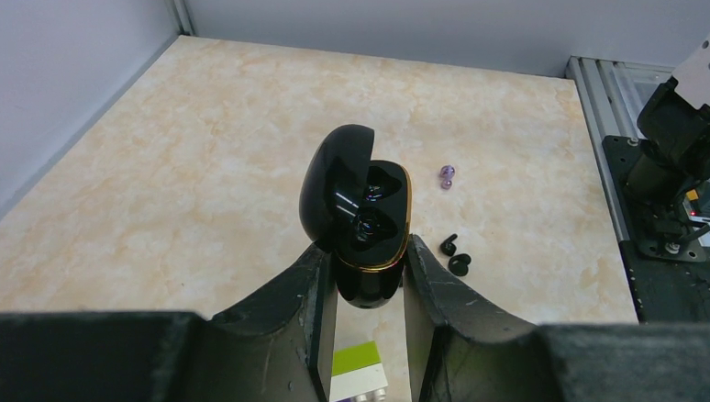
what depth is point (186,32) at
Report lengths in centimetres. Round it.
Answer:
~78 cm
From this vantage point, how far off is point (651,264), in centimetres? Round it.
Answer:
~42 cm
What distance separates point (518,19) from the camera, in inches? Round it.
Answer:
~26 in
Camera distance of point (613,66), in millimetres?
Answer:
~659 mm
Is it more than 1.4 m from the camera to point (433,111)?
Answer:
no
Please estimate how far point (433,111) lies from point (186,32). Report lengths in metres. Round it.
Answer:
~0.53 m
